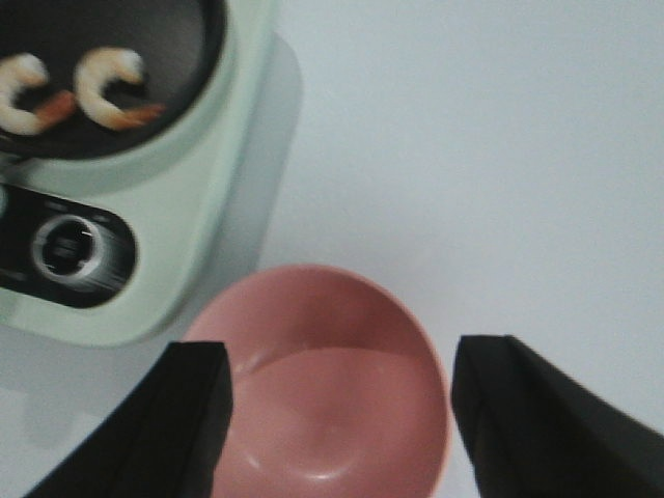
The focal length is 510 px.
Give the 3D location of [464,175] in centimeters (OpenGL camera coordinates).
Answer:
(8.7, 3.9, -32.8)

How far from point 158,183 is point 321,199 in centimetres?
10.3

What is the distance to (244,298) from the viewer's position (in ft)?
0.840

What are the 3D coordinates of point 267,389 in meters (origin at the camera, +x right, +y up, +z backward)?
(-0.034, -0.083, -0.278)

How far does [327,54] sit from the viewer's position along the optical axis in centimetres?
35.4

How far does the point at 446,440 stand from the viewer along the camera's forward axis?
24.4 cm

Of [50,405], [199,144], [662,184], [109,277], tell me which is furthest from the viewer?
[662,184]

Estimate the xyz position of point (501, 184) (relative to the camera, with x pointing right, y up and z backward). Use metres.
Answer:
(0.109, 0.034, -0.326)

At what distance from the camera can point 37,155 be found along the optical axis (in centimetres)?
25.5

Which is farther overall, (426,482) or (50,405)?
(50,405)

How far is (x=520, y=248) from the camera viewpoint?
0.314 m

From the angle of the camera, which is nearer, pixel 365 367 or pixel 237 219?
pixel 365 367

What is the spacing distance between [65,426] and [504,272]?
0.887ft

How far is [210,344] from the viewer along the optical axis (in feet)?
0.341

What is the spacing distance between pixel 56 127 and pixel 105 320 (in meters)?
0.109

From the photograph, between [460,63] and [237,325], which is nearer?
[237,325]

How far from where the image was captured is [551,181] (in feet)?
1.066

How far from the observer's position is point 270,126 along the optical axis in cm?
34.1

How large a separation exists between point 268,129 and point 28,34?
0.147 m

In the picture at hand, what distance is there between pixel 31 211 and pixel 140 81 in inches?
3.53

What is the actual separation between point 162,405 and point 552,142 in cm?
31.4

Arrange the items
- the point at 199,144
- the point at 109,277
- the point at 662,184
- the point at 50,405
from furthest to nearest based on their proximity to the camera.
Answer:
the point at 662,184 → the point at 50,405 → the point at 199,144 → the point at 109,277

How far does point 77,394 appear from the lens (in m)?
0.297
